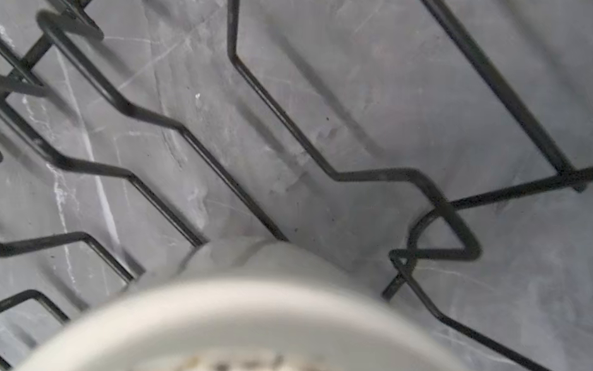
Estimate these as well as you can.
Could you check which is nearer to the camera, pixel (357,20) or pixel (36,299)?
It's pixel (36,299).
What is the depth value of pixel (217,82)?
Roughly 17.4 centimetres.
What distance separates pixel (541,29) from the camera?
Roughly 20.8 centimetres from the viewpoint.
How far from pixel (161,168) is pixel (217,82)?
~3.9 centimetres
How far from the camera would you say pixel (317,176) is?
I'd estimate 18.2 centimetres.
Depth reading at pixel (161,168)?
16.8 centimetres.
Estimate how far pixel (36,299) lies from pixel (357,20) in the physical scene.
Just about 16.7 centimetres.
